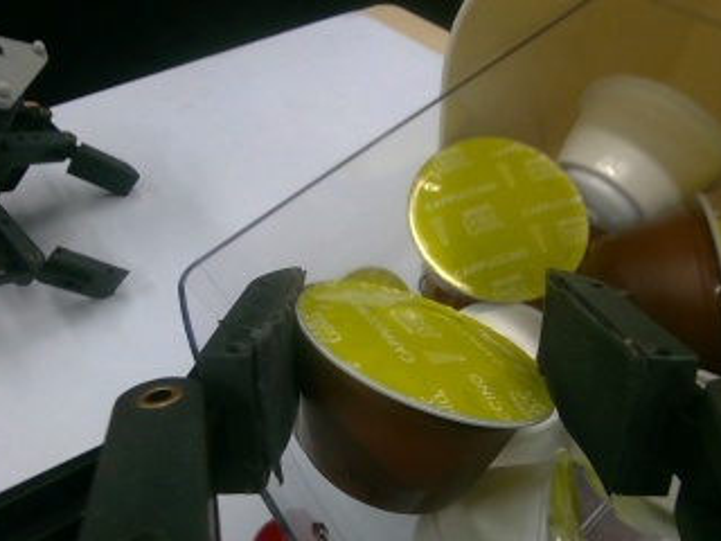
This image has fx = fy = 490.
Find the depth of the white capsule seen at column 641, row 140. A rough figure will do.
14cm.

Estimate the distance that separates the white capsule seen at column 641, row 140 and the spot at pixel column 638, row 226. A rough figure will do.
3cm.

Of the two, the spot at pixel column 343, row 465 and the spot at pixel column 16, row 348, which one is farther back?
The spot at pixel column 16, row 348.

depth of the spot at pixel column 289, row 59
A rough figure will do.
47cm.

the camera and the spot at pixel column 10, row 228 more than 60cm apart? (yes/no)
No.

So how far away from us is the spot at pixel column 102, row 145 in this picture? A rough figure will do.
39cm.

